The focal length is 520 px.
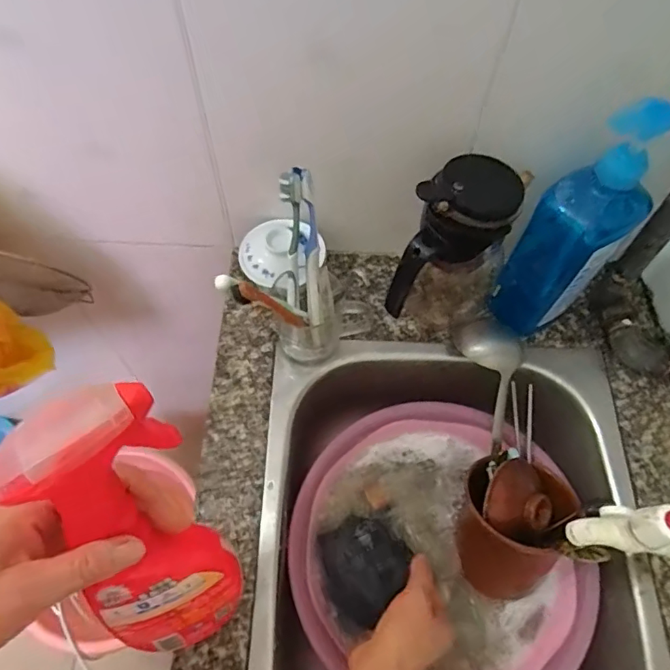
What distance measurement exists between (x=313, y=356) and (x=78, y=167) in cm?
32.9

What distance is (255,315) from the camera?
0.588 m

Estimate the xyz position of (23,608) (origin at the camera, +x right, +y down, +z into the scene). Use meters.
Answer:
(-0.160, 0.141, 0.261)

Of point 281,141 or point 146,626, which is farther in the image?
point 281,141

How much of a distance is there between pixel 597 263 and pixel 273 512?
1.243ft

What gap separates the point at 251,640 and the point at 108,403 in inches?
11.25

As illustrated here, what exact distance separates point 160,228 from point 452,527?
18.79 inches

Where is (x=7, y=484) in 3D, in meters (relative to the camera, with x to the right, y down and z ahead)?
(-0.150, 0.069, 0.234)

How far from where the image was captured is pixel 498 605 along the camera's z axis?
1.719 feet

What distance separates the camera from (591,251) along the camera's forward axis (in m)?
0.456

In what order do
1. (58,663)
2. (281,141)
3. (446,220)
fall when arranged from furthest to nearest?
(58,663) > (281,141) > (446,220)

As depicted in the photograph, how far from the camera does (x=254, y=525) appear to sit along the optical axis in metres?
0.475

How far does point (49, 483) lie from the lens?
0.782 feet

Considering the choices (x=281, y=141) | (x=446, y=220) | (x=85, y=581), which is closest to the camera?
(x=85, y=581)

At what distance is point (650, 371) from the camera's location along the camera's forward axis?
56.2 centimetres

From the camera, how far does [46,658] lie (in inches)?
42.19

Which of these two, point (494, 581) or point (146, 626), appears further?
point (494, 581)

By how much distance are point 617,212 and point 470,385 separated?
0.963 ft

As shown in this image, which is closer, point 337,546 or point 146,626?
point 146,626

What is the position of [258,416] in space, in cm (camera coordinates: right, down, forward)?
(-7.9, 8.4, 53.0)

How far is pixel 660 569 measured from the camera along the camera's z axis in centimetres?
47.3

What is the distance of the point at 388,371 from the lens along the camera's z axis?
669 mm

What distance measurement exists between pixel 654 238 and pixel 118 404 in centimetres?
50.9
